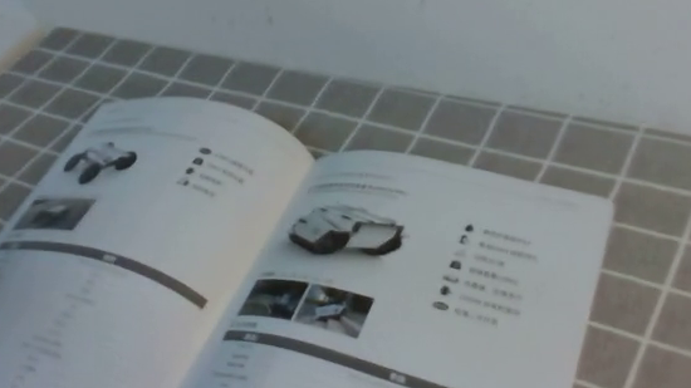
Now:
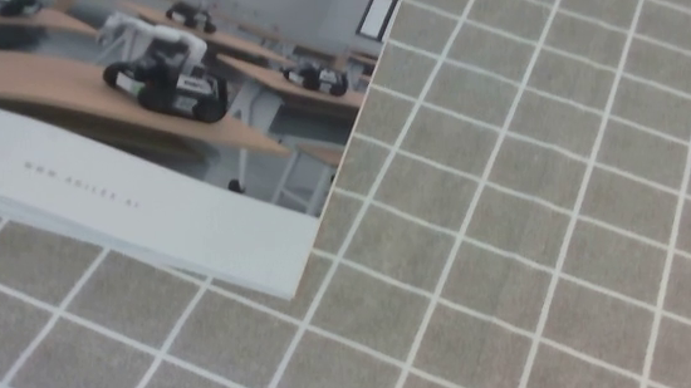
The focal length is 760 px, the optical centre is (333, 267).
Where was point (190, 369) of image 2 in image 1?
out of view
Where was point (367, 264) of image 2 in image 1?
out of view
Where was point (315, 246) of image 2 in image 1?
out of view
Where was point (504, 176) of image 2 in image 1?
out of view
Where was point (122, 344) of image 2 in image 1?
out of view
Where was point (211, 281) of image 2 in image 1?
out of view
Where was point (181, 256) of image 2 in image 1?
out of view
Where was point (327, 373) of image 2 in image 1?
out of view
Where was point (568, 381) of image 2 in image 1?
out of view
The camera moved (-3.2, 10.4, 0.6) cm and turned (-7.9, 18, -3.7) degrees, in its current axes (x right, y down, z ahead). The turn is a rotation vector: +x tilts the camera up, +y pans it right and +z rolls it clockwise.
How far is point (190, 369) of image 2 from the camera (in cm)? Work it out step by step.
Match in image 1: out of view, so can't triangulate
Estimated depth ≈ 31.2 cm
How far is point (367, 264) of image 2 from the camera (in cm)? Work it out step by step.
Match in image 1: out of view, so can't triangulate
Estimated depth ≈ 35.0 cm
